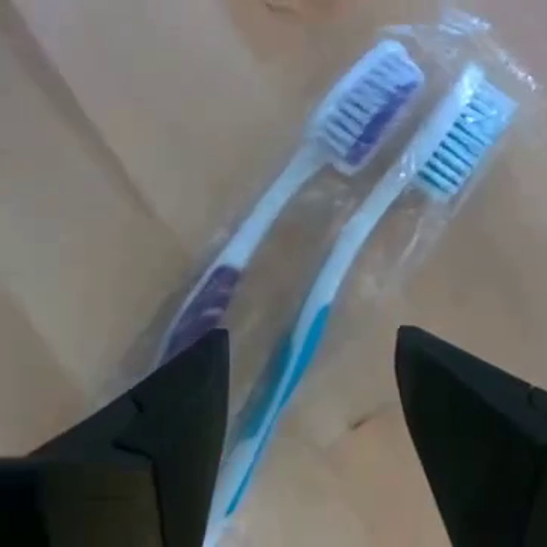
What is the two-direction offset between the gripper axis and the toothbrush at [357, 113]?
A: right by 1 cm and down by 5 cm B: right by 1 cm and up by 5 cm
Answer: B
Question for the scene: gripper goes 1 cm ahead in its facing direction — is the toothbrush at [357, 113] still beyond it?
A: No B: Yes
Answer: B
